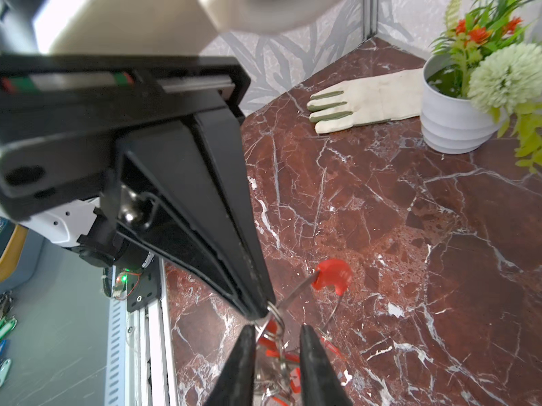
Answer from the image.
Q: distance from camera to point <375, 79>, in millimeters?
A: 518 millimeters
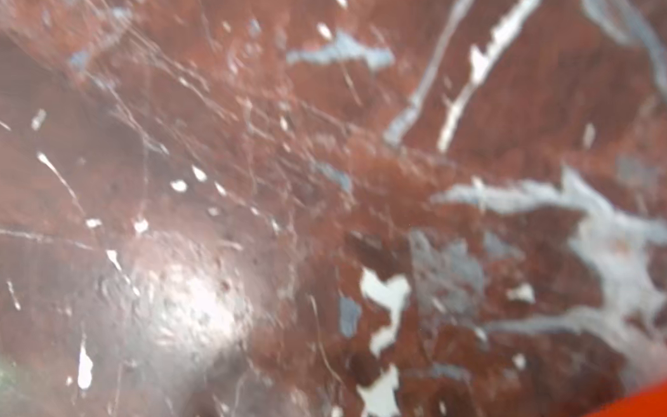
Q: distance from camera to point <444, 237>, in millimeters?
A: 93 millimeters
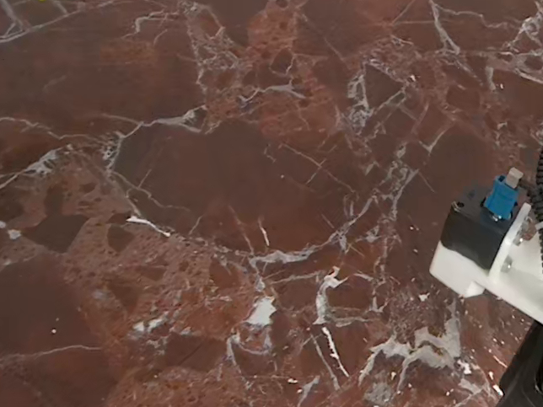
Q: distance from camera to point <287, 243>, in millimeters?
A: 437 millimeters
